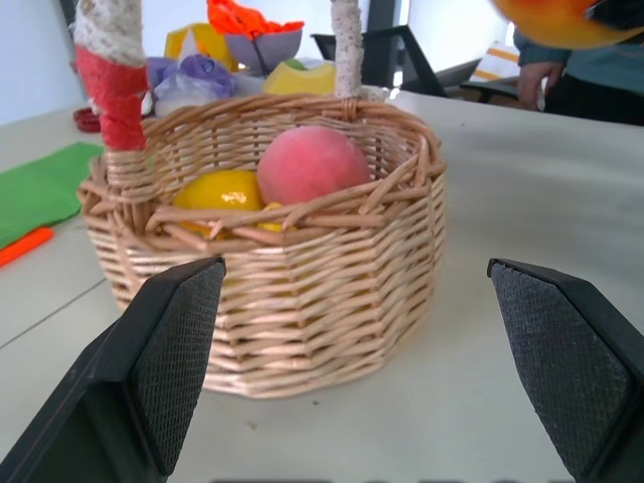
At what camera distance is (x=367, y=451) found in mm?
179

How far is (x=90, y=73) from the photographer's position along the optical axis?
0.129 meters

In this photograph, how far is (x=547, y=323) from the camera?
7.8 cm

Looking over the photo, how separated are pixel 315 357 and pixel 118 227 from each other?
4.07 inches

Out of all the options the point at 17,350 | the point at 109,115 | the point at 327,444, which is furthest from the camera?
the point at 17,350

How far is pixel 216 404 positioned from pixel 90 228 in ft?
0.341

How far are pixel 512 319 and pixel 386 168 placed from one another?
0.665 feet

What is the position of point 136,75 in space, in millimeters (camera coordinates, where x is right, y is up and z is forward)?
(-63, 57, 134)

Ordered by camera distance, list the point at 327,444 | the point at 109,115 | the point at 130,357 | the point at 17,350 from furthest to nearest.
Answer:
1. the point at 17,350
2. the point at 327,444
3. the point at 109,115
4. the point at 130,357

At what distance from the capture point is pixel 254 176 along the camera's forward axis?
0.292m

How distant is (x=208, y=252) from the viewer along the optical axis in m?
0.149

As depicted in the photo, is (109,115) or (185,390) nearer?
(185,390)

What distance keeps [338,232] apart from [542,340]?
91 millimetres

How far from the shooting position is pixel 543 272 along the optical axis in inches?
3.31

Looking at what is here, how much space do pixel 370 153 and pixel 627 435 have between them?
9.75 inches

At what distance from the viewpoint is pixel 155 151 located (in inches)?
10.51

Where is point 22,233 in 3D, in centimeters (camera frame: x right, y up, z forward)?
(-24.2, 0.8, 31.8)

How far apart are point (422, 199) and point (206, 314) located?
12.0 centimetres

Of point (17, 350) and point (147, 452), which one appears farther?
point (17, 350)

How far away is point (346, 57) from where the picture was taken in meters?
0.270

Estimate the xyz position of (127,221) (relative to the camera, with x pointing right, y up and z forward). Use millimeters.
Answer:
(-76, 8, 154)

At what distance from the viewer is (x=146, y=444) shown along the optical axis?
0.064 meters

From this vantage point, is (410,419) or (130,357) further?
(410,419)
